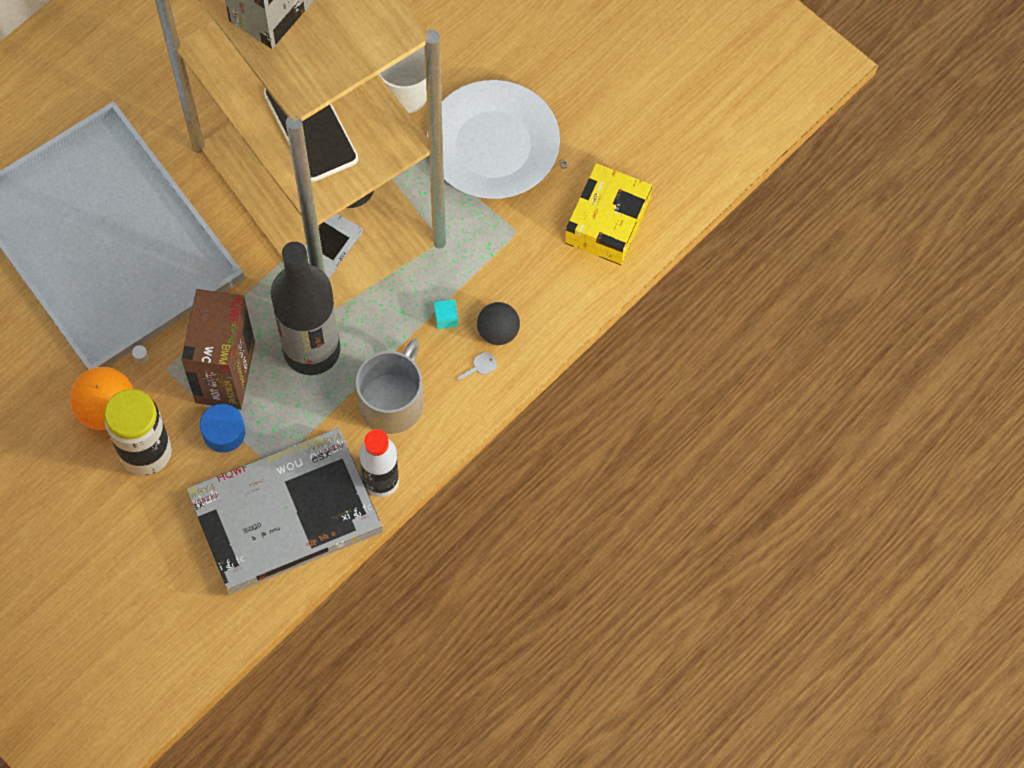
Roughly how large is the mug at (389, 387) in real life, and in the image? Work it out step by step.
Physical span ≈ 10.5 cm
Edges: (387, 351), (392, 433)
Span in the image = √((392 − 387)² + (433 − 351)²) = 82 px
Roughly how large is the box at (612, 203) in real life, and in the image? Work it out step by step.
Physical span ≈ 11.4 cm
Edges: (590, 253), (625, 175)
Span in the image = √((625 − 590)² + (253 − 175)²) = 85 px
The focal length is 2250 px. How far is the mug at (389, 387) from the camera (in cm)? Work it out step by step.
Distance from the camera = focal length × physical span ÷ span in the image = 2250 × 10.5 ÷ 82 = 288.1 cm
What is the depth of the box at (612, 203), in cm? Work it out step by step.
Distance from the camera = focal length × physical span ÷ span in the image = 2250 × 11.4 ÷ 85 = 301.8 cm
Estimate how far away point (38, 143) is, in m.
3.06
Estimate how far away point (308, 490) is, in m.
2.85
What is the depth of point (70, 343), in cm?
293.4
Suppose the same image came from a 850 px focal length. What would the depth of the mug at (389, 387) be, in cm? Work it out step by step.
Distance from the camera = focal length × physical span ÷ span in the image = 850 × 10.5 ÷ 82 = 108.8 cm
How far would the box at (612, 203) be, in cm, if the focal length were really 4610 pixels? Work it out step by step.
Distance from the camera = focal length × physical span ÷ span in the image = 4610 × 11.4 ÷ 85 = 618.3 cm
